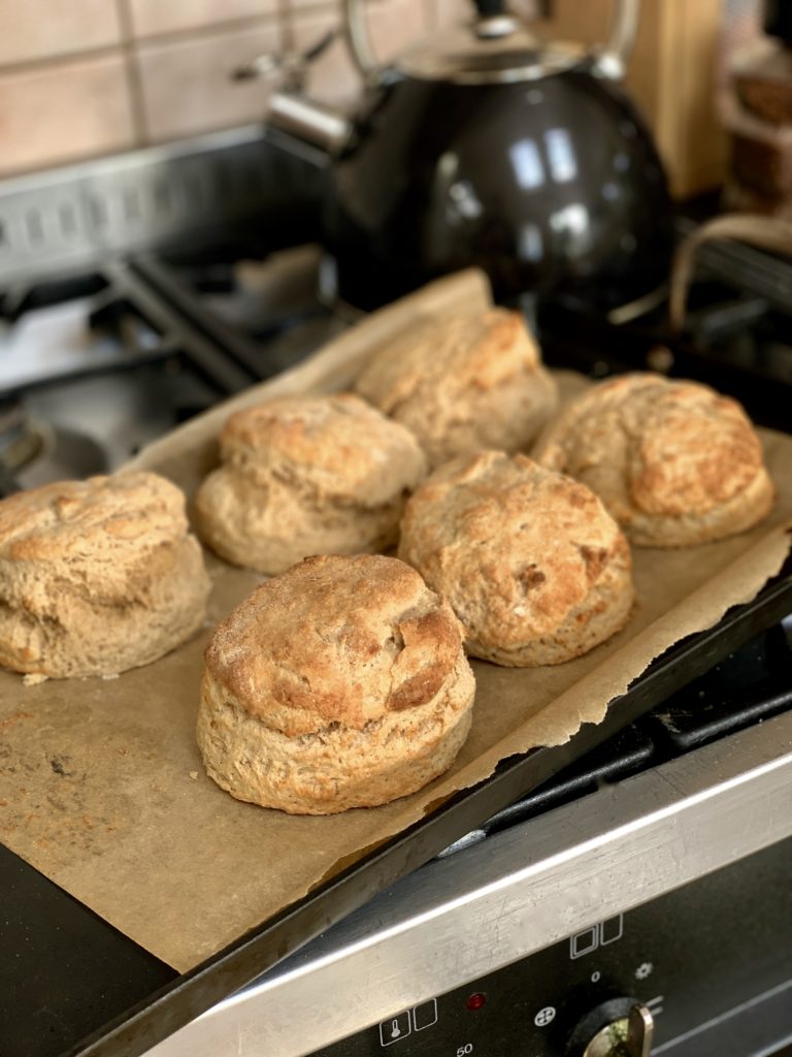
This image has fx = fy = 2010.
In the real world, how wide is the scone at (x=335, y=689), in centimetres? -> ~7.2 centimetres
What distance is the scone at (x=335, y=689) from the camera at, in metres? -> ~0.494 metres
